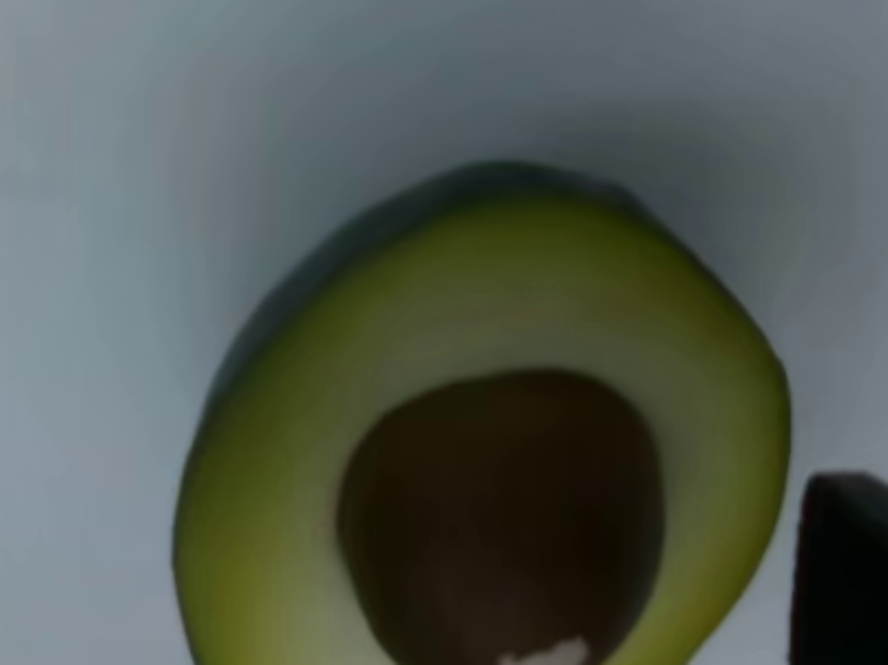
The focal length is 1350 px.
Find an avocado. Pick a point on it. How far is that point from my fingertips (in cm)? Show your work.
Where the fingertips would meet: pixel (309, 544), depth ~ 12.0 cm
Avocado: pixel (481, 493), depth ~ 13.8 cm
Forward = object depth - fingertip depth = 13.8 - 12.0 = 1.8 cm
Right of the fingertips ~ 1.8 cm
Down from the fingertips ~ -0.1 cm
Distance = sqrt(forward**2 + right**2 + down**2) = sqrt(1.8**2 + 1.8**2 + (-0.1)**2) = 2.5 cm
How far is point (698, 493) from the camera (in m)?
0.15
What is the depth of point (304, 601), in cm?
15.1
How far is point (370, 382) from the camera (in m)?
0.14
